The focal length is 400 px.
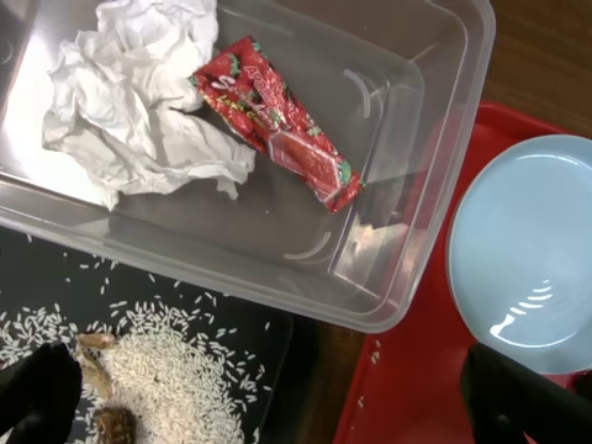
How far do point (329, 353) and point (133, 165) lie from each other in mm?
195

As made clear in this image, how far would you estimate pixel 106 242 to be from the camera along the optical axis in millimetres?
181

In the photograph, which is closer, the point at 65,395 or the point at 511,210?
the point at 65,395

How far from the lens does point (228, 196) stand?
0.932 feet

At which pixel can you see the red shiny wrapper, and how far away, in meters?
(276, 117), 0.276 meters

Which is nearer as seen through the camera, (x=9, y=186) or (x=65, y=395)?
(x=65, y=395)

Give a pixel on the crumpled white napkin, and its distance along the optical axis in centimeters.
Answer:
(141, 99), 23.6 centimeters

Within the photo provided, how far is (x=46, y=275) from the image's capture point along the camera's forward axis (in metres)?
0.26

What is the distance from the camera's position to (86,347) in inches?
10.46

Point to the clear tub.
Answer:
(400, 185)

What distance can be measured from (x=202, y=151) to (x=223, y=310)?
4.49 inches

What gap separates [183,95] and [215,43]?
0.05 metres

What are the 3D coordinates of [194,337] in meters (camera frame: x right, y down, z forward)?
(-0.073, 0.082, 0.281)

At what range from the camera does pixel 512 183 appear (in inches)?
12.88

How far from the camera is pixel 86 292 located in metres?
0.27

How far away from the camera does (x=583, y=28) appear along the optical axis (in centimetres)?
34.4

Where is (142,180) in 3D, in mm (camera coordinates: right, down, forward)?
(-98, -26, 250)

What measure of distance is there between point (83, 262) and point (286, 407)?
18.0 centimetres

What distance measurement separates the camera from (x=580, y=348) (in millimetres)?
332
